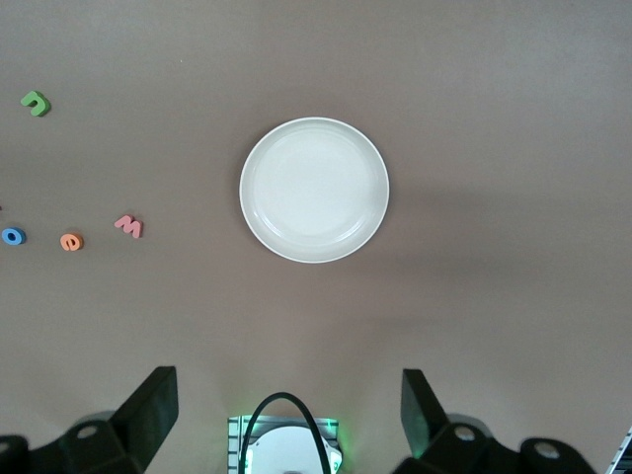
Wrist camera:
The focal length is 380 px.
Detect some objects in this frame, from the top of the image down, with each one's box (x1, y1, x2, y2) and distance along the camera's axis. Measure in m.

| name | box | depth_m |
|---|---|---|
| white plate | [240, 118, 389, 263] | 0.525 |
| orange letter | [60, 233, 83, 252] | 0.532 |

